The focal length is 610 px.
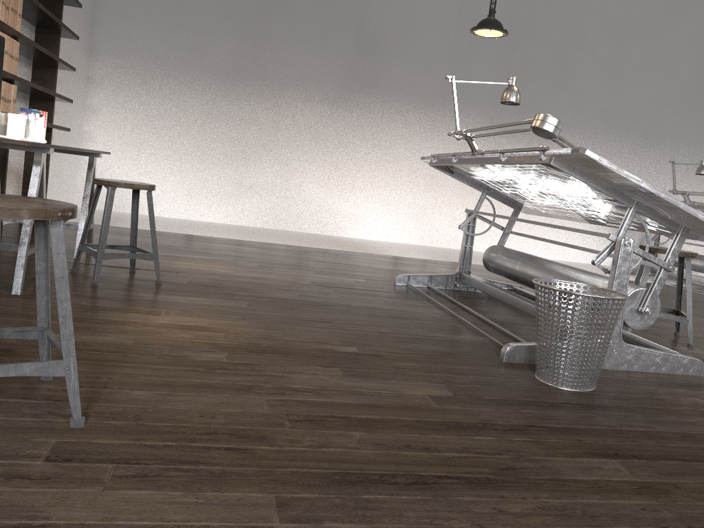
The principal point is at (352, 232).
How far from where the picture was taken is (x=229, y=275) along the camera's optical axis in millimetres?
3771

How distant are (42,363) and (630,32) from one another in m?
8.42

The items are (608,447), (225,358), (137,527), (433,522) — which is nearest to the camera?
(137,527)

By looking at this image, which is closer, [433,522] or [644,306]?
[433,522]

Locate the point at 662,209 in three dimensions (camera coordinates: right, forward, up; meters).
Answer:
(1.33, 2.61, 0.10)

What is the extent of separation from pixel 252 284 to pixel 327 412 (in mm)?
1895

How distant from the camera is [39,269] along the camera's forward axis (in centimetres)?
165

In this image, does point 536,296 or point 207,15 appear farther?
point 207,15

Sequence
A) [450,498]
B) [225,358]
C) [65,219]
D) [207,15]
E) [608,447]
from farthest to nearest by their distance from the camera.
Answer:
[207,15] > [225,358] > [608,447] > [65,219] > [450,498]

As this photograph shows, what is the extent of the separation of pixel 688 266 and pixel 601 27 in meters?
5.49

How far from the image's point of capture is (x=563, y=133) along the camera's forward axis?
7.95 m

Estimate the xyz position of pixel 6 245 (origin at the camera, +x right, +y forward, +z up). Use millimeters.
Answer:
(-1565, 2758, -62)

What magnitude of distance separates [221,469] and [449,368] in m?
1.21

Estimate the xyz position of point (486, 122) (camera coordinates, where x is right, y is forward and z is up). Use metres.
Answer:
(1.71, 7.73, 1.39)

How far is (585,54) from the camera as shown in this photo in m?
7.90

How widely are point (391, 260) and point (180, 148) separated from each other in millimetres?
2988

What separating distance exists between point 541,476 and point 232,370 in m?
1.01

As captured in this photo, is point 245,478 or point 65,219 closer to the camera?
point 245,478

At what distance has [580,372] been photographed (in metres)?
2.25

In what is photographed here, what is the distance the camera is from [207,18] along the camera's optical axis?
6.96 meters

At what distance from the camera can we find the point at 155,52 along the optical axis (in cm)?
689

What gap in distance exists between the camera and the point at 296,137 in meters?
7.29

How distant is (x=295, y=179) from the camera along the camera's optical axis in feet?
24.1
